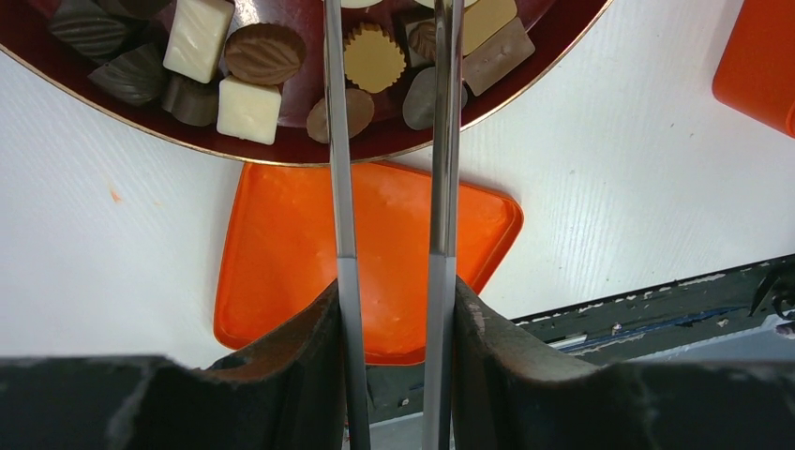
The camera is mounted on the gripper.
After flipping this image so left swaps with right, is the orange box seen at 755,75 on the left or right?
A) left
B) right

A) left

In the OpenGL convention, where the camera looks down the negative z axis, which object has a z value nearer to zero, the orange lid seen at 279,252 or the chocolate seen at 266,47?
A) the orange lid
B) the chocolate

B) the chocolate

To protect a centred gripper from the chocolate seen at 266,47, on which side should a bumper pad go, right or left?
A) right
B) left

B) left

